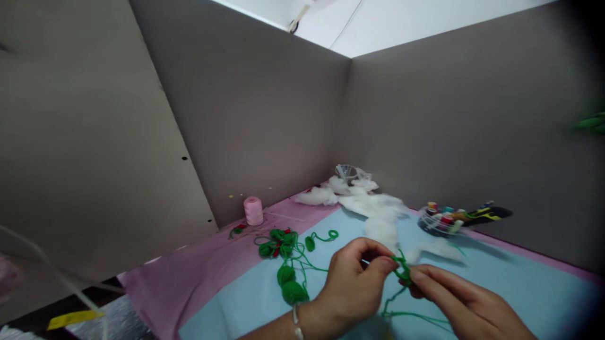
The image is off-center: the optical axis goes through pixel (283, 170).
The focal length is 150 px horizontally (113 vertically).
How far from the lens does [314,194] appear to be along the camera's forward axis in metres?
0.506

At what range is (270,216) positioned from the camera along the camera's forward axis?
47.6 centimetres

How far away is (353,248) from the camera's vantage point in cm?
19.5

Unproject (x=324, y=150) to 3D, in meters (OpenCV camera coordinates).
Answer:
(0.174, -0.112, 0.628)

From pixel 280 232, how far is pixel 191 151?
326 millimetres

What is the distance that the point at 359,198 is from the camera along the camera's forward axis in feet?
1.607

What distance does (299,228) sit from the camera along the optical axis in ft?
1.403

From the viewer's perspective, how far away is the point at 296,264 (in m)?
0.312

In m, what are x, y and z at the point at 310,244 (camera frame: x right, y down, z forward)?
(0.069, 0.246, 0.370)

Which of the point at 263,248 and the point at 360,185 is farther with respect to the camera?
the point at 360,185

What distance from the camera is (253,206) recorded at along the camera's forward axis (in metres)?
0.408

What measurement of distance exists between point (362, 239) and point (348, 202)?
299 millimetres

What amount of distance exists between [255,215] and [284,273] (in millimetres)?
183

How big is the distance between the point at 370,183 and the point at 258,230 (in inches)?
17.08

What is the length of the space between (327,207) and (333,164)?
25.8cm

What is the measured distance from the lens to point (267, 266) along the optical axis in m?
0.327

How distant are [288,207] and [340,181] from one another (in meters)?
0.228

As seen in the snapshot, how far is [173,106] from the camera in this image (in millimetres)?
245

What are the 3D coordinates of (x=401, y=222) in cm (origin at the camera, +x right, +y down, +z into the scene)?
(36.4, 21.4, 45.7)
